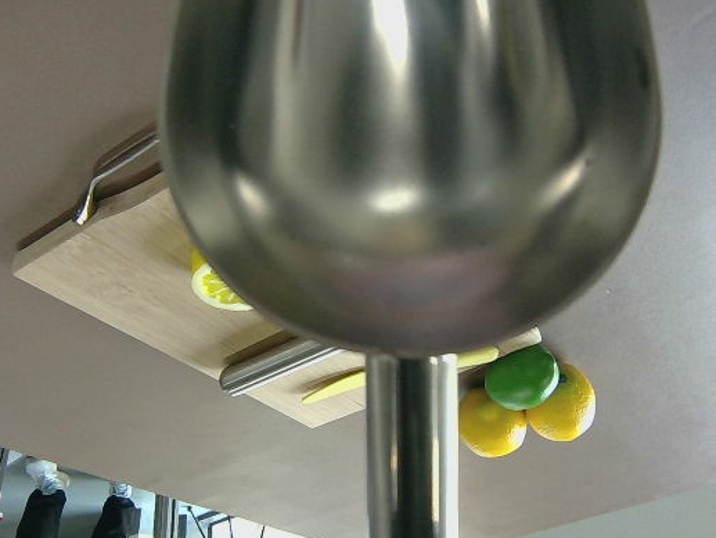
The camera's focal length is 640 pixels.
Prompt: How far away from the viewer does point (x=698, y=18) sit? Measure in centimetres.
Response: approximately 33 cm

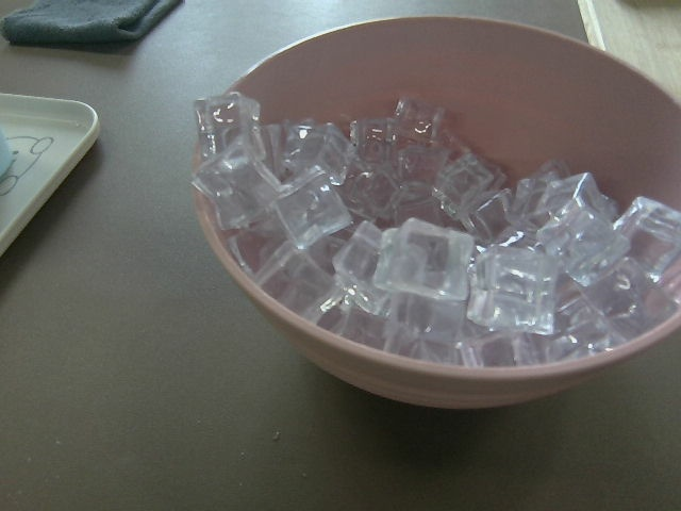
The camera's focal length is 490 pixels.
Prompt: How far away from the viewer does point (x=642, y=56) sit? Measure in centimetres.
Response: approximately 37 cm

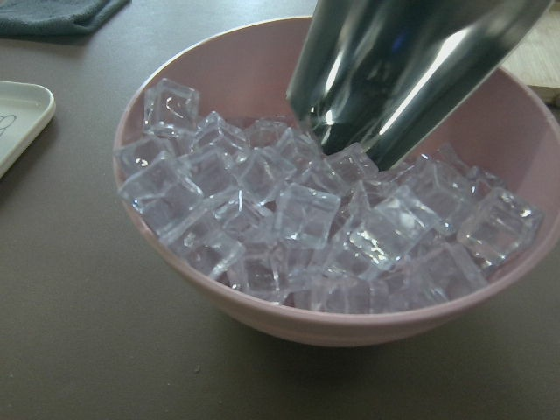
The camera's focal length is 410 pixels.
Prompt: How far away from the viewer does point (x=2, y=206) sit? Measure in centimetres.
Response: approximately 28 cm

